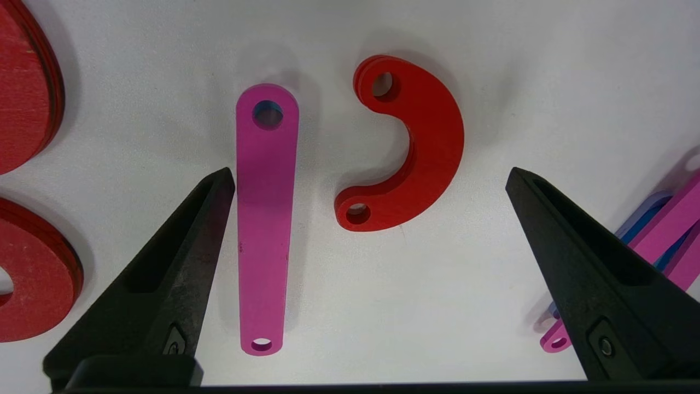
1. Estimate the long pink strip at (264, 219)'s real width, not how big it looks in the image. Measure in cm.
about 2.0 centimetres
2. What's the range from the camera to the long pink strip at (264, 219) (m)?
about 0.130 metres
